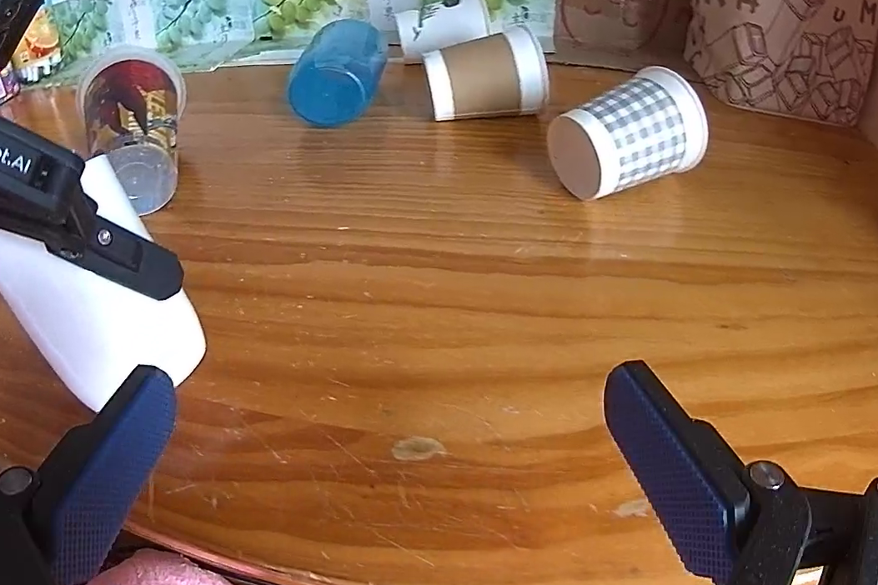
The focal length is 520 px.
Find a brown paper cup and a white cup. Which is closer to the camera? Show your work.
Brown paper cup: at (498, 74), depth ≈ 34.9 cm
White cup: at (641, 131), depth ≈ 26.3 cm
Comparison: 26.3 < 34.9
Closer: white cup
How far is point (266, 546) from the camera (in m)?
0.15
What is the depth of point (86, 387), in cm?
15.9
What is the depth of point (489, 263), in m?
0.26
